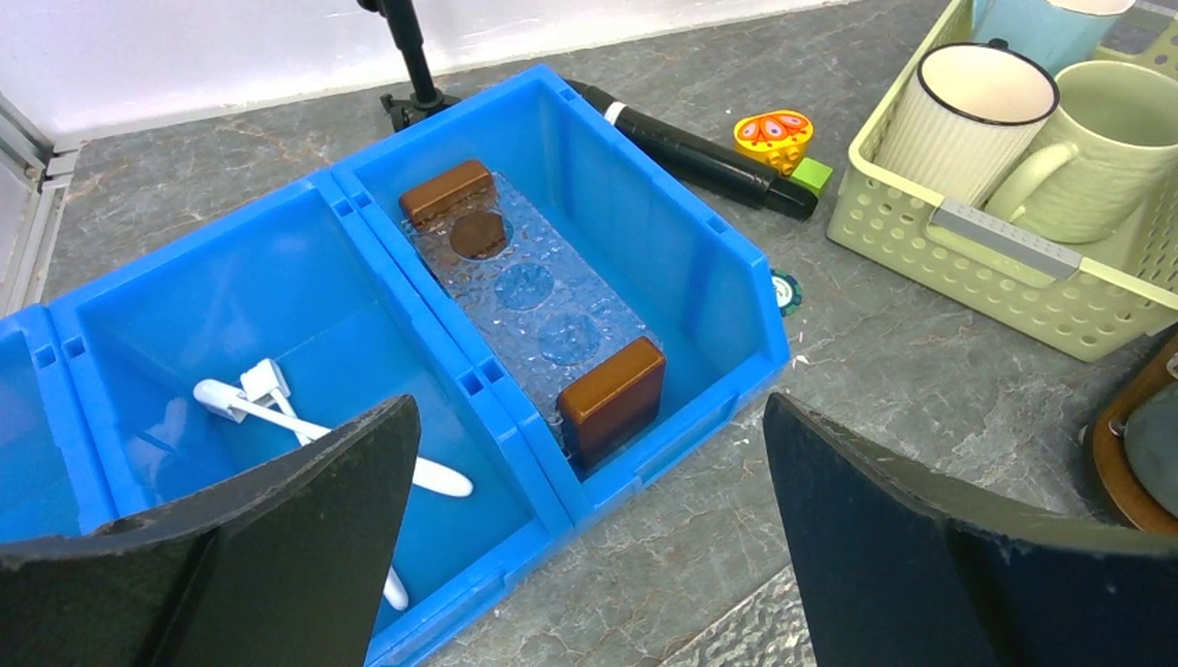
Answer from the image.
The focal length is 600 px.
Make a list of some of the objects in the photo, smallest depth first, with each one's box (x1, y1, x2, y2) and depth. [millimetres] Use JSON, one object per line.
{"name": "white plastic stick", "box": [413, 457, 472, 497], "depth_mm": 343}
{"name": "blue plastic bin", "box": [331, 67, 789, 527], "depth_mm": 351}
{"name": "green plastic basket", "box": [827, 0, 1178, 361], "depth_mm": 354}
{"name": "blue plastic bin", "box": [0, 306, 114, 543], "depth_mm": 355}
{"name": "blue plastic bin", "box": [50, 174, 571, 664], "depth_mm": 363}
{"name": "white mug", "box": [875, 43, 1060, 207], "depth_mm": 374}
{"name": "light green mug", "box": [985, 61, 1178, 243], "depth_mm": 444}
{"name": "green block", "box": [789, 157, 833, 196], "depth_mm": 453}
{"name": "black cylindrical microphone", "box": [565, 79, 818, 221], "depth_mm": 455}

